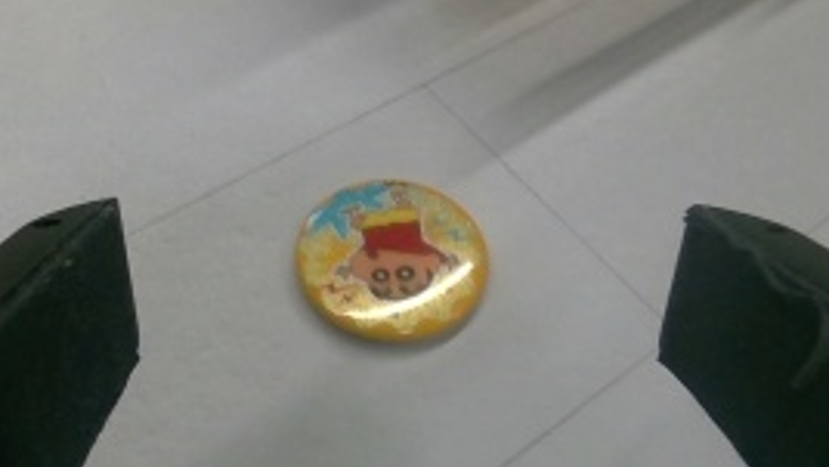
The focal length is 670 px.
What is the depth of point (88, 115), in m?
0.18
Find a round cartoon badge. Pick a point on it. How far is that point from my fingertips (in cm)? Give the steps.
Where the fingertips would meet: at (385, 274), depth ≈ 10.8 cm
Round cartoon badge: at (391, 245), depth ≈ 15.2 cm
Ahead = object depth − fingertip depth = 15.2 − 10.8 = 4.4 cm
Right of the fingertips ≈ 0.3 cm
Down from the fingertips ≈ -0.8 cm
Distance = √(ahead² + right² + down²) = √(4.4² + 0.3² + (-0.8)²) = 4.5 cm
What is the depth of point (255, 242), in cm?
15.9
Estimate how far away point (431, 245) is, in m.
0.15
